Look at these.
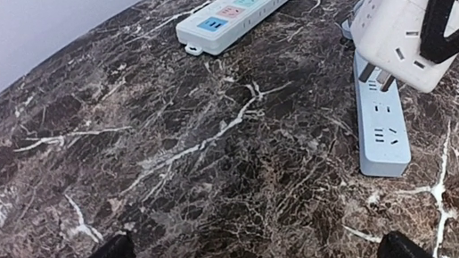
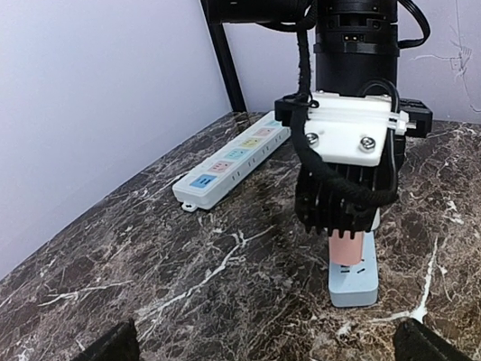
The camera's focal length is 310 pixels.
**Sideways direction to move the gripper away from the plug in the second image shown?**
left

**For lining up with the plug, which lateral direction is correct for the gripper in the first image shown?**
right

